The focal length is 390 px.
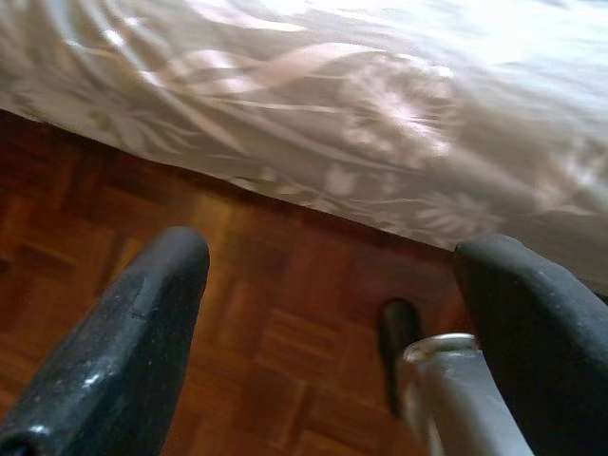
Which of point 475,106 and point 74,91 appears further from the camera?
point 74,91

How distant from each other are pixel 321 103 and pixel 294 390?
551mm

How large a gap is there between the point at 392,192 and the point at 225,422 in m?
0.565

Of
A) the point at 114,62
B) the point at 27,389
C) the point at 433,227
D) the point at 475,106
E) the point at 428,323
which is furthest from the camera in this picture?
the point at 428,323

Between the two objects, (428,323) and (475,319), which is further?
(428,323)

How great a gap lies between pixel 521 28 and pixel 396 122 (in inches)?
4.05

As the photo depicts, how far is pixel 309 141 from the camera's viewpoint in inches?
12.21

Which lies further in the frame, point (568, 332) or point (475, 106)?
point (475, 106)

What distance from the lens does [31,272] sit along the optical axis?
0.822 meters

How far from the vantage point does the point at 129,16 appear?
30.3 cm

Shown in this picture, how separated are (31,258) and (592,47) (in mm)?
983

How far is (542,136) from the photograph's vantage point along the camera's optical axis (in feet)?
0.849

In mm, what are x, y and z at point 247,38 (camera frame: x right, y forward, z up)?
(-42, 290, 144)

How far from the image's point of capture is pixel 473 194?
29.6 cm

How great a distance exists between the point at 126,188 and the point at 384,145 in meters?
0.677

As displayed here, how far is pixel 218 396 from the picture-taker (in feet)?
2.277

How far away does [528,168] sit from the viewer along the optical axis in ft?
0.881

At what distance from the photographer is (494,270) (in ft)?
0.275

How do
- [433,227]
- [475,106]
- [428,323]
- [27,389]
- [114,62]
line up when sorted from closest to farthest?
[27,389]
[475,106]
[114,62]
[433,227]
[428,323]

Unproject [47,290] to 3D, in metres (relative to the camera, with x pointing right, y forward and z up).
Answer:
(-0.537, 0.810, -0.130)

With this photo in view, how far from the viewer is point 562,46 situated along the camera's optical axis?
255 millimetres

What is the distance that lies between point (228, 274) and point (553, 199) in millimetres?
552

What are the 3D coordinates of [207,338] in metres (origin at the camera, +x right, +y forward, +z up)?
(-0.174, 0.705, -0.202)
